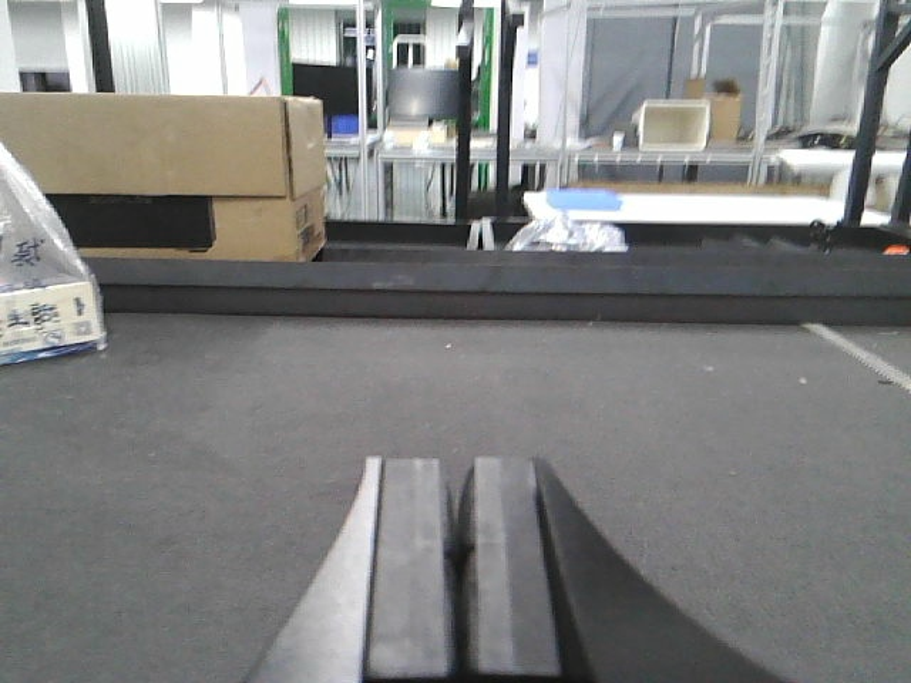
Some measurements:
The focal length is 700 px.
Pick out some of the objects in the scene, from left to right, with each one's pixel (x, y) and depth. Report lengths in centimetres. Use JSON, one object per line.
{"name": "clear plastic bag", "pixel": [50, 302], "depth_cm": 78.1}
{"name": "cardboard box", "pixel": [259, 162], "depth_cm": 91.8}
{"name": "clear plastic bag", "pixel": [558, 234], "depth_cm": 156.6}

